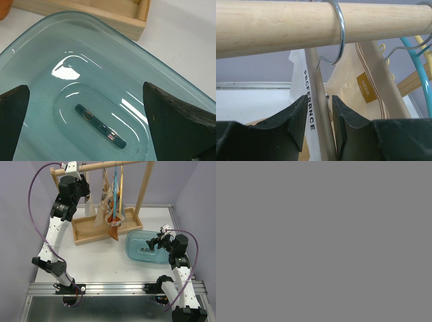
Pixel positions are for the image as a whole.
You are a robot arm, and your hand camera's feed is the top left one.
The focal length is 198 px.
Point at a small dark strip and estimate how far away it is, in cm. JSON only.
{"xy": [100, 126], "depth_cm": 32.9}
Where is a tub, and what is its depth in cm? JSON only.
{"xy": [81, 36], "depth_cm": 37.4}
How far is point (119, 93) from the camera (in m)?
0.365
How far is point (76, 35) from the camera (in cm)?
36.9
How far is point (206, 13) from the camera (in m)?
0.464
